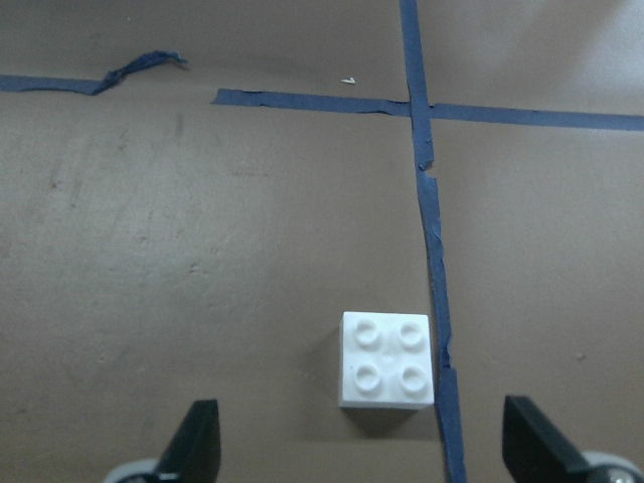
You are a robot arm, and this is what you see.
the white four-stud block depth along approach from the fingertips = 0.3 inches.
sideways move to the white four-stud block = 0.4 inches right.
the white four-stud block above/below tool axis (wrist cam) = 0.8 inches up.
